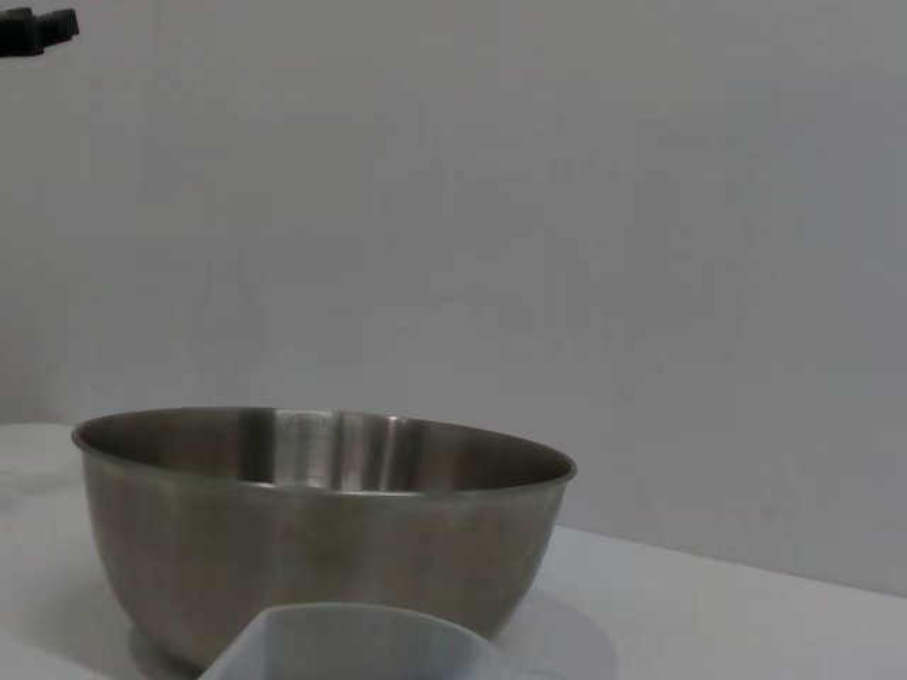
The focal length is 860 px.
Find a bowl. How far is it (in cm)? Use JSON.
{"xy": [319, 526], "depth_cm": 32.3}
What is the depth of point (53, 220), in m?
0.876
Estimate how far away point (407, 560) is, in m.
0.334
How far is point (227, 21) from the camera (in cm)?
76.8
